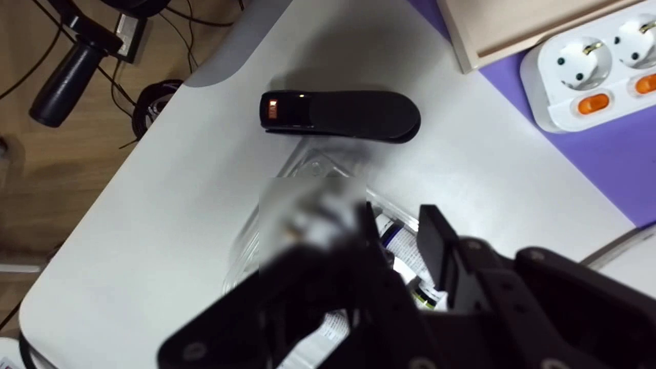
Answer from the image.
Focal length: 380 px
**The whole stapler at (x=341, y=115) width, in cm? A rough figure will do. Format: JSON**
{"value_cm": 4}

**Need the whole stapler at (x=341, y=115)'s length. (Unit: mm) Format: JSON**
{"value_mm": 129}

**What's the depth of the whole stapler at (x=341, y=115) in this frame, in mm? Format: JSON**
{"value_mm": 295}

